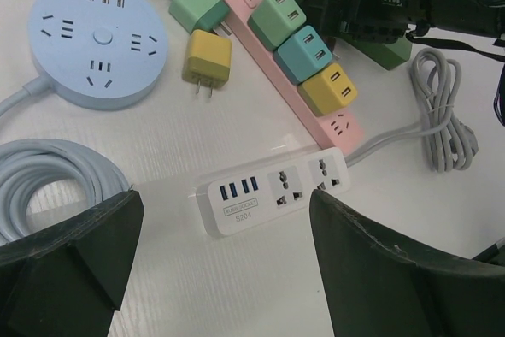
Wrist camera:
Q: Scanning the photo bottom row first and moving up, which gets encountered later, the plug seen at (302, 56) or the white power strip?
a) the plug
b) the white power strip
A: a
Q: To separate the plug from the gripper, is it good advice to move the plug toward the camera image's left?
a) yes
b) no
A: b
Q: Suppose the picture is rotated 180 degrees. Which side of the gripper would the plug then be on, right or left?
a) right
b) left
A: b
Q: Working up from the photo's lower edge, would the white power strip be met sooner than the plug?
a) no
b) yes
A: b
